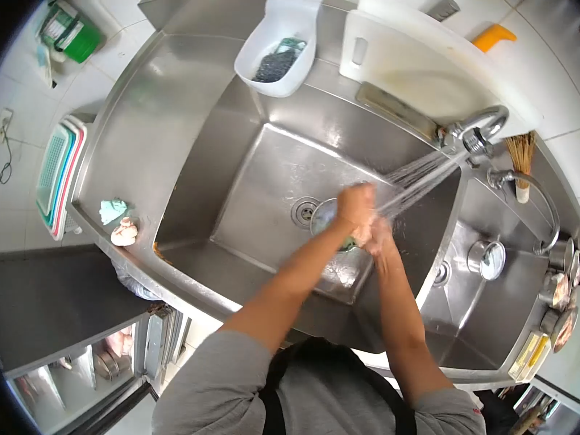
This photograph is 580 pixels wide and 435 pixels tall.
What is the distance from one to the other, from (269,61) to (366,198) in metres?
0.356

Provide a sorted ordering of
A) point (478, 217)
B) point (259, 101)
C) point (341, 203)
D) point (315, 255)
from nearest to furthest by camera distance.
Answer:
point (315, 255)
point (341, 203)
point (259, 101)
point (478, 217)

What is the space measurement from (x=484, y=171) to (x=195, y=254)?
99.3 cm

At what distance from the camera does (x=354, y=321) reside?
27.58 inches

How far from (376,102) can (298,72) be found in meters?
0.186

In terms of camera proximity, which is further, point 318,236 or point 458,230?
point 458,230

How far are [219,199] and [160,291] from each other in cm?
43.3

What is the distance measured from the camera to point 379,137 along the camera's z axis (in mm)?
696

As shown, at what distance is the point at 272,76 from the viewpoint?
388 mm

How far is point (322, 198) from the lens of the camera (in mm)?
814

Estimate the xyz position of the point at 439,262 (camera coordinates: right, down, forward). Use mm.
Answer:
(342, 103, 420)

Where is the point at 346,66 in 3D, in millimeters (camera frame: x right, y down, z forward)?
(115, -323, 382)

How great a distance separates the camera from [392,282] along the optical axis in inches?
15.00

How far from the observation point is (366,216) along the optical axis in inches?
17.46

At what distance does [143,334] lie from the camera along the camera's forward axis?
32.31 inches

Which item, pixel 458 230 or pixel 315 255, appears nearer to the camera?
pixel 315 255

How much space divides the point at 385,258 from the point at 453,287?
2.276 feet

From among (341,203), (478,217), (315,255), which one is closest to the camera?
(315,255)

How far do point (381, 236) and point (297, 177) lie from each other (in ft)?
1.506

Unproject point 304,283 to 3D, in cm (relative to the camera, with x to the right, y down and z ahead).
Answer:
(2.2, 10.3, 33.4)

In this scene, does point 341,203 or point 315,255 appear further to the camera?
point 341,203

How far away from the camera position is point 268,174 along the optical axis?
808 millimetres

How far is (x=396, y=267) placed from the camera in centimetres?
39.8
